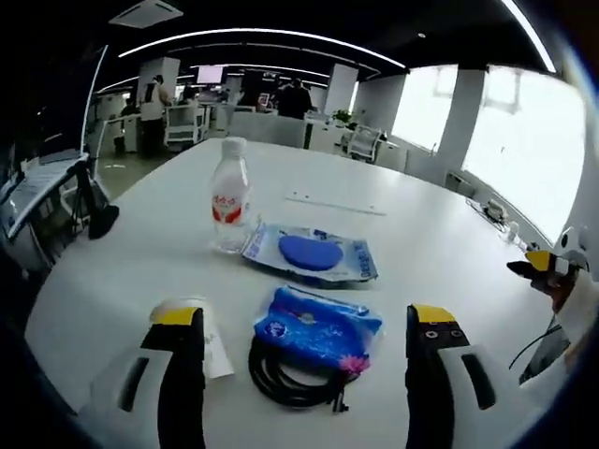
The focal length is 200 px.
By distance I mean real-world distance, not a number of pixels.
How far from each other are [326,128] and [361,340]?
3.264 m

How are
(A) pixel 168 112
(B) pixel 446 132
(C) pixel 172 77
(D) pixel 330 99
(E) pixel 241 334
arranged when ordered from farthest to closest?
(D) pixel 330 99, (C) pixel 172 77, (B) pixel 446 132, (A) pixel 168 112, (E) pixel 241 334

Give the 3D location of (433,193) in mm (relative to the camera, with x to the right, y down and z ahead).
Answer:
(719, -162, 931)

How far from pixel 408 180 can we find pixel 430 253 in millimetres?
721

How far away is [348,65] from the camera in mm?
4367

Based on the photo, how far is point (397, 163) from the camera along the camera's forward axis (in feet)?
10.551

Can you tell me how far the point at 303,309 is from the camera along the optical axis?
20.7cm

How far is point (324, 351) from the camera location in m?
0.170

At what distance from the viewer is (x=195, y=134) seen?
84.78 inches

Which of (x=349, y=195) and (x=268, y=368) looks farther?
(x=349, y=195)

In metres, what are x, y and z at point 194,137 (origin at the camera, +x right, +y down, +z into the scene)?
(-1.482, -1.136, 2.162)

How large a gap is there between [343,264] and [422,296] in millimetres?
167

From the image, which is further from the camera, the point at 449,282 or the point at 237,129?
the point at 237,129

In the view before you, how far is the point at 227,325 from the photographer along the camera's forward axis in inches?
7.88

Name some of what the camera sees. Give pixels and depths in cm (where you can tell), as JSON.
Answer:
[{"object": "blue tissue pack", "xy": [318, 331], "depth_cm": 19.1}, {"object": "water bottle", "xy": [230, 198]}, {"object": "black cable coil", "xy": [285, 379]}, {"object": "blue-disc pouch", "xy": [312, 253], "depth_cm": 32.1}, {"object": "white card", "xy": [213, 344]}]

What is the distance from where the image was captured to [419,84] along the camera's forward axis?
113.82 inches

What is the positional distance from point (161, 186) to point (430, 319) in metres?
0.586

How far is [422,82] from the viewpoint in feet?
9.142
